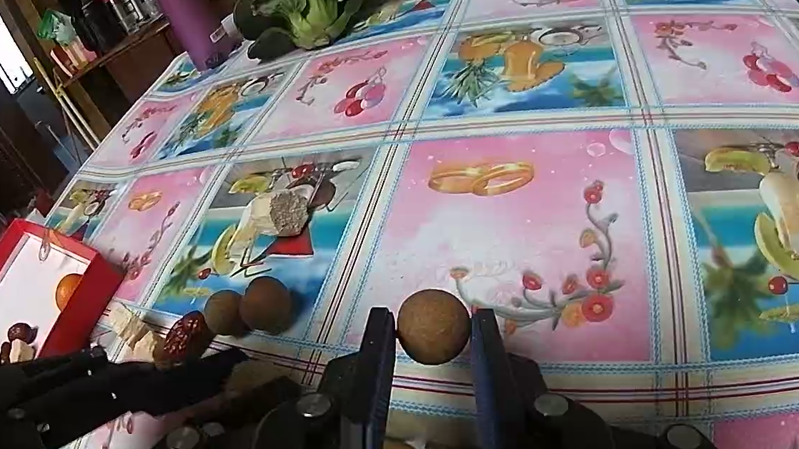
The round brown fruit at column 430, row 318 appears at a camera distance of 4.4 inches.
Side to side, the width of the round brown fruit at column 430, row 318 is about 0.8 inches.
